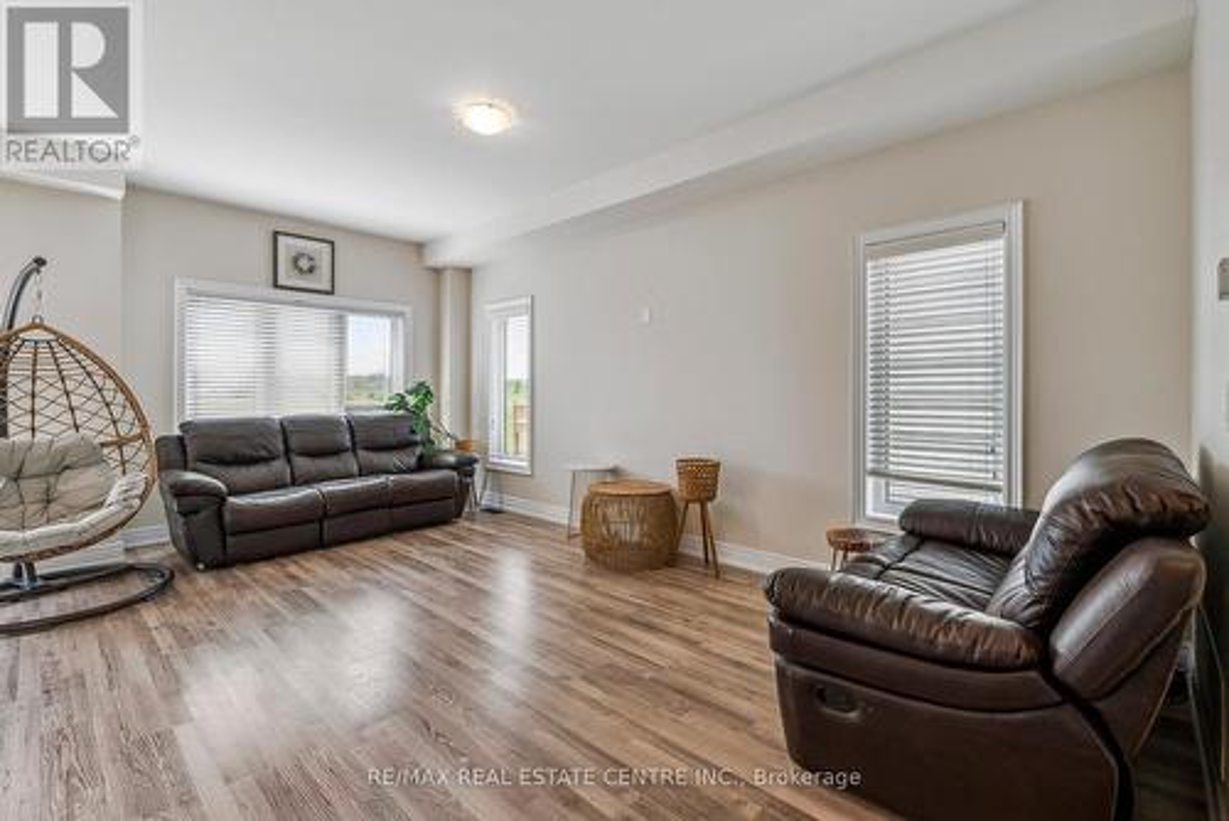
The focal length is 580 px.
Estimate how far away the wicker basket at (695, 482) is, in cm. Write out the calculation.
Edges: (675, 470), (721, 470)
Physical size ≈ 29.5 cm
Size in pixels = 721 − 675 = 46 px
Distance = focal length × physical size / size in pixels = 580 × 29.5 / 46 = 372.0 cm
